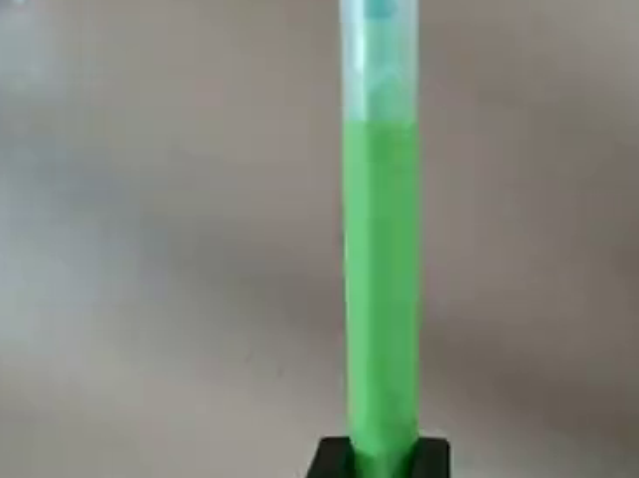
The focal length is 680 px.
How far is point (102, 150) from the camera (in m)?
0.518
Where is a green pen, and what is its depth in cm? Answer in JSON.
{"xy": [381, 227], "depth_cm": 13.1}
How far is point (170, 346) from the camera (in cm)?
52.9
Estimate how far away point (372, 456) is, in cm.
14.1
